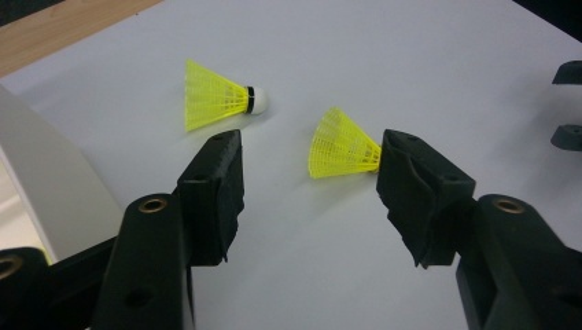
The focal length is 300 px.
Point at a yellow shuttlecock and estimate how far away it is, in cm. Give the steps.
Location: (218, 99)
Opposite edges: (185, 94), (265, 94)
Span in the image = 265 - 185 = 80 px
Actual span ≈ 7.4 cm
Distance from the camera = focal length × actual span / span in the image = 300 × 7.4 / 80 = 27.8 cm
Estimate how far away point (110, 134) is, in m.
0.285
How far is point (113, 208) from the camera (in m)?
0.235
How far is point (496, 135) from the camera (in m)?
0.312
